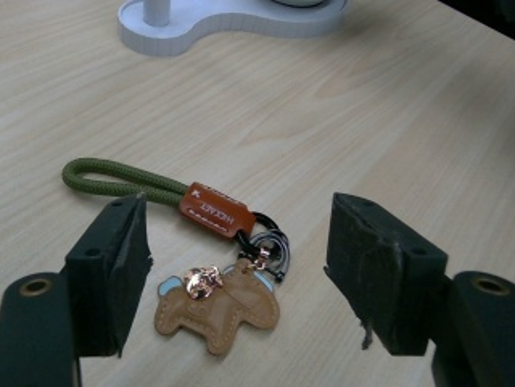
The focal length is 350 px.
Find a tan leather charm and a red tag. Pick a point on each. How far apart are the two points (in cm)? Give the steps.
Tan leather charm: pixel (240, 302), depth ≈ 16.2 cm
Red tag: pixel (210, 207), depth ≈ 17.9 cm
Difference across the image ≈ 4.6 cm
Depth difference = 17.9 − 16.2 = 1.7 cm
Distance = √(difference across the image² + depth difference²) = √(4.6² + 1.7²) = 4.9 cm
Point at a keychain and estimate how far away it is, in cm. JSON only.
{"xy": [214, 299], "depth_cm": 16.2}
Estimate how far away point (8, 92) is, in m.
0.217
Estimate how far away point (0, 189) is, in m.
0.179
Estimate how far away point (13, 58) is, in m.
0.235
